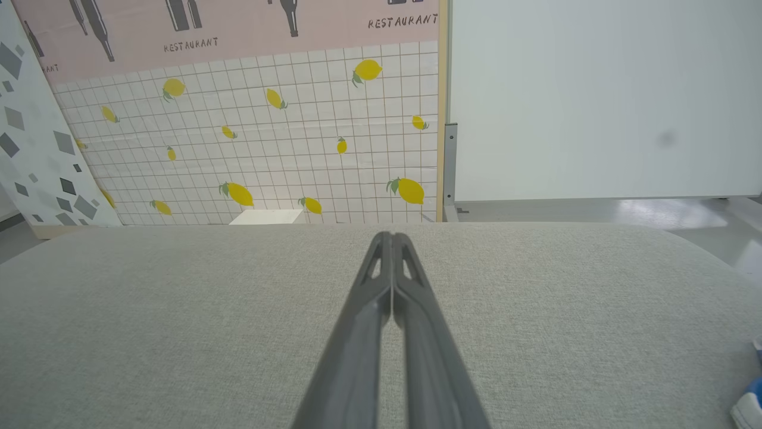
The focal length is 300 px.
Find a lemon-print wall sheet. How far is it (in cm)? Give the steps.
Position in the image: (297, 130)
Edge pixels: (244, 57), (256, 208)
Size in the image = √((256 - 244)² + (208 - 57)²) = 151 px
Physical size ≈ 46.3 cm
Depth = focal length × physical size / size in the image = 300 × 46.3 / 151 = 92.0 cm
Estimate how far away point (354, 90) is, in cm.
79.9
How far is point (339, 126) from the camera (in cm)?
84.8
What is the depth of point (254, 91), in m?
0.828
